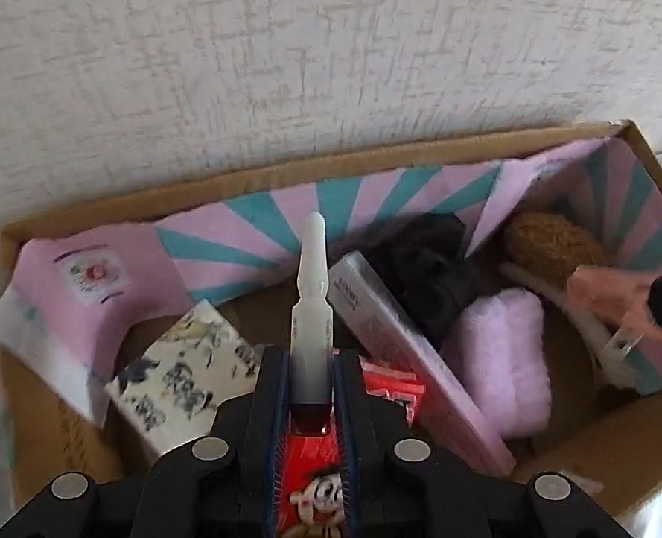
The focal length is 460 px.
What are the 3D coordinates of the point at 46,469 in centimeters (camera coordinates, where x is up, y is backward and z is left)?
(-7.2, -13.0, 10.2)

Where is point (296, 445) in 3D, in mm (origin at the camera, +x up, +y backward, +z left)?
(-62, -153, 12)

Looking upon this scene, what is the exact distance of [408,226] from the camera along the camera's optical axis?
208mm

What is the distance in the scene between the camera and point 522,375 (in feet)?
0.676

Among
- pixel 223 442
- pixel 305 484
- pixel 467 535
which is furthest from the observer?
pixel 305 484

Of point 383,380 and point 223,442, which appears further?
point 383,380

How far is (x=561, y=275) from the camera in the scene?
21.8 centimetres

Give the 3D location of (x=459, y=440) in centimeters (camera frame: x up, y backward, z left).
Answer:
(-7.7, -19.1, -5.9)

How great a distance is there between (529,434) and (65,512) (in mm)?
214

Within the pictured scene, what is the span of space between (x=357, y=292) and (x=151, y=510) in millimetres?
141

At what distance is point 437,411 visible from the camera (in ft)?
0.626

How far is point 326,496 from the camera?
0.157 meters

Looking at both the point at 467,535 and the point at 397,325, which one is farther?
the point at 397,325

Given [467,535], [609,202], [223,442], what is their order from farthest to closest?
1. [609,202]
2. [223,442]
3. [467,535]

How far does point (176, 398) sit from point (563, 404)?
0.676ft

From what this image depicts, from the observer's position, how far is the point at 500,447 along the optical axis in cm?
18.9

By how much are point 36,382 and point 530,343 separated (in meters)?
0.222

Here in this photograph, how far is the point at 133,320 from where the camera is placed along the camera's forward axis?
0.206 meters

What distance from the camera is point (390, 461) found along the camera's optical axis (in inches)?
3.03

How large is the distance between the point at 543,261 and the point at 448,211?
0.063 m

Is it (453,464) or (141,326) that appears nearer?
(453,464)

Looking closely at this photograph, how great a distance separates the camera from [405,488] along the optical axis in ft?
0.241
